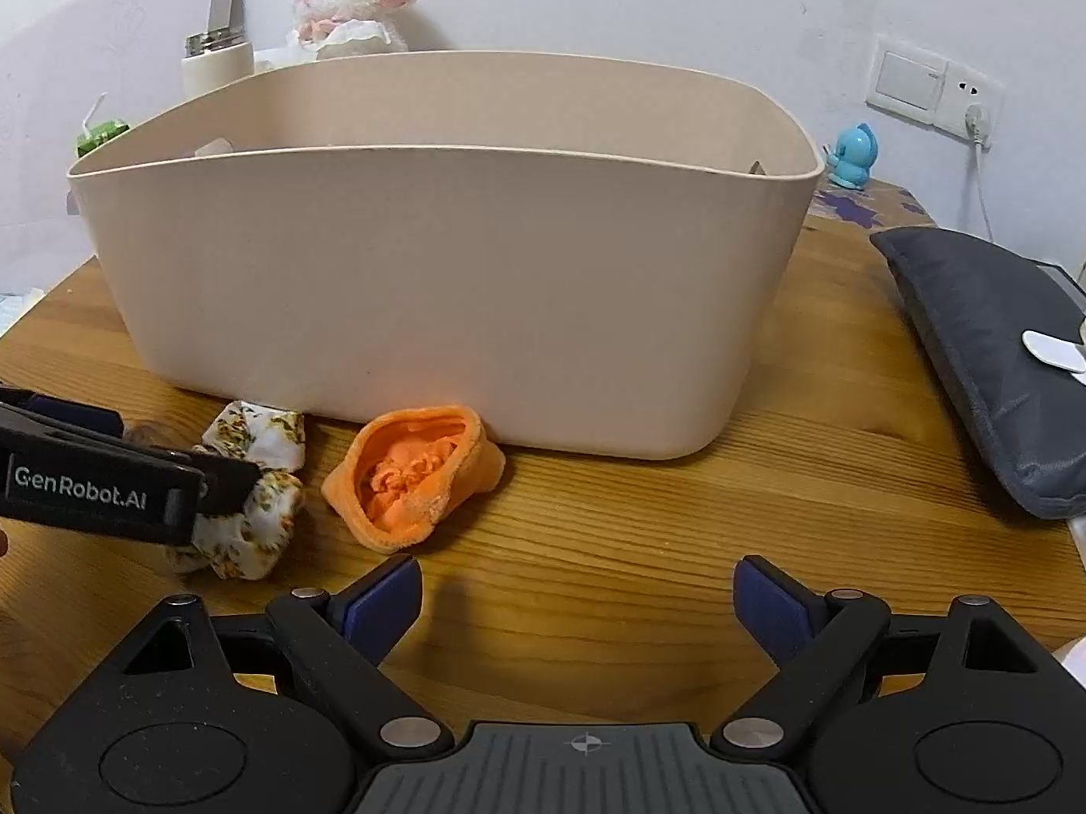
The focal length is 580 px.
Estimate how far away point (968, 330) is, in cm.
25.0
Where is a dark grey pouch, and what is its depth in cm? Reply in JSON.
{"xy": [1057, 442], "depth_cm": 19.1}
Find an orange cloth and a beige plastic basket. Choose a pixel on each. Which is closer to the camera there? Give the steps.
Orange cloth: pixel (414, 464), depth ≈ 18.7 cm
Beige plastic basket: pixel (556, 246), depth ≈ 14.7 cm
Compare the depths: 14.7 < 18.7
Closer: beige plastic basket
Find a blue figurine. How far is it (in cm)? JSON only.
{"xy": [854, 155], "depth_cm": 49.8}
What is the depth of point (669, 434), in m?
0.201
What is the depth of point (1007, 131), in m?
0.491
